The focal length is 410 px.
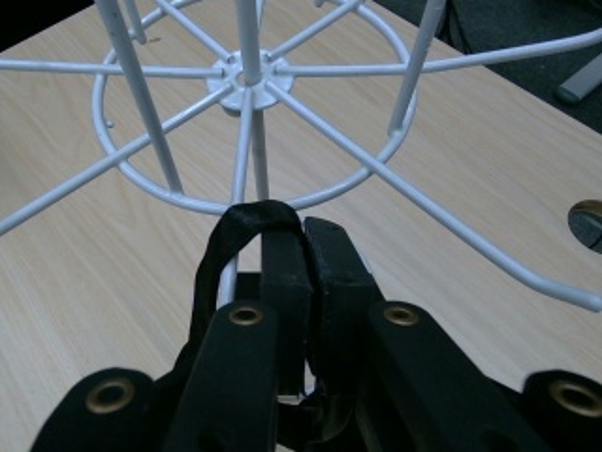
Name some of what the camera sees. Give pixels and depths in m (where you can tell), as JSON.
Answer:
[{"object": "strap", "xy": [241, 226]}, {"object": "rack", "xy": [245, 83], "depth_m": 0.125}]

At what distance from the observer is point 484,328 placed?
30.1 centimetres

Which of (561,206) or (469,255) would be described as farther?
(561,206)

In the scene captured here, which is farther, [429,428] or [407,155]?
[407,155]

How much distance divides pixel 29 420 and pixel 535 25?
5.481 ft

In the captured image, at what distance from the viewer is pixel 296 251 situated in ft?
0.297

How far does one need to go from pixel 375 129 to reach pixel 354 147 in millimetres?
282

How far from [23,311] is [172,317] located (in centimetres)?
11.8

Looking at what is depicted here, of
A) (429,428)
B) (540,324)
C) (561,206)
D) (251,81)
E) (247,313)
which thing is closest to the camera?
(429,428)

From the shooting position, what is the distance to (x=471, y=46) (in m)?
1.353

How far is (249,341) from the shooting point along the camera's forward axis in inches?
2.54

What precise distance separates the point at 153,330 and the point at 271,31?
34.0 cm

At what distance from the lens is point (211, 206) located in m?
0.086

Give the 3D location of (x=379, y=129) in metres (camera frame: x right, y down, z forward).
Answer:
(0.070, -0.089, 0.382)

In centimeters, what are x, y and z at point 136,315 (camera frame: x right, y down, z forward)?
(-12.3, 6.7, 29.6)

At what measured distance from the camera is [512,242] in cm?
33.3

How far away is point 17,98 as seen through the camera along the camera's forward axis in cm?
40.0

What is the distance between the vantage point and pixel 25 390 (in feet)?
0.880
